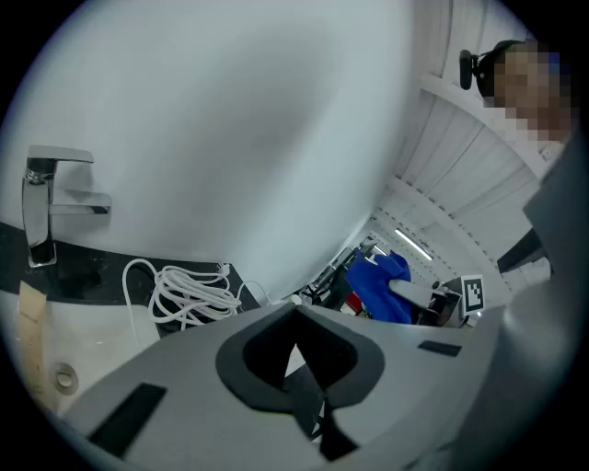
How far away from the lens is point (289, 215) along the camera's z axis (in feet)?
2.704

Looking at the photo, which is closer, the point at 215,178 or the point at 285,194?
the point at 215,178

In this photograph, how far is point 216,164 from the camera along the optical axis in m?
0.346

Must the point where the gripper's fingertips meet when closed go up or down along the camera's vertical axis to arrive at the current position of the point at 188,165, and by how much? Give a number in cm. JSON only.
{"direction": "up", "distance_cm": 24.1}

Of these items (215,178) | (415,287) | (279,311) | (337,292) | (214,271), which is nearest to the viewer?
(279,311)

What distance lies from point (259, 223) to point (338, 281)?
85.28 inches

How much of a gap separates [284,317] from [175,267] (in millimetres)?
458

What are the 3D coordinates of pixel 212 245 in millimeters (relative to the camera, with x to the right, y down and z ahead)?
(-349, 37, 529)

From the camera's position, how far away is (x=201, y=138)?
0.878ft

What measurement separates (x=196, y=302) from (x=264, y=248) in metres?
0.562

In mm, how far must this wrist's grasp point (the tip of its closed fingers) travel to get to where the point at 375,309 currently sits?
159

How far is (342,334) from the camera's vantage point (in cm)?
6.2

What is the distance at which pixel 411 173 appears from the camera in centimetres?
259.5

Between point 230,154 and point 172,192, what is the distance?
0.199 m

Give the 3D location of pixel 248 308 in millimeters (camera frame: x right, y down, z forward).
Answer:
(-195, 296, 514)

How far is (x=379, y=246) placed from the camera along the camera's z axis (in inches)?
205.26

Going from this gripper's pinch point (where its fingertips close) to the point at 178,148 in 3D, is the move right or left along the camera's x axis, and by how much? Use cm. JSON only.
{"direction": "left", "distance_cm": 29.4}

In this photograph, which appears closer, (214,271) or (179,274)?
(179,274)

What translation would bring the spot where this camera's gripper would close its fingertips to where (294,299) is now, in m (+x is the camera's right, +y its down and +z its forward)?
(-0.025, 0.555, 1.156)

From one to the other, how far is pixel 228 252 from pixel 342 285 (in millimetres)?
2130

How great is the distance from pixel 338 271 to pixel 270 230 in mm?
2067

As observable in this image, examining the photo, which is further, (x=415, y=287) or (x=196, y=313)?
(x=196, y=313)

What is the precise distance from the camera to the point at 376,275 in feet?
0.707

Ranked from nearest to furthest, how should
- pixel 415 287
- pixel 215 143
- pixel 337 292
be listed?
1. pixel 415 287
2. pixel 215 143
3. pixel 337 292

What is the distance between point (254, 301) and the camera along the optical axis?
578 mm

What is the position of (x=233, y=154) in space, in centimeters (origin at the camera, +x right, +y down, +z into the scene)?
(-18.7, -24.7, 36.0)

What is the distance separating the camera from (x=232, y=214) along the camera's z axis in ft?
1.689
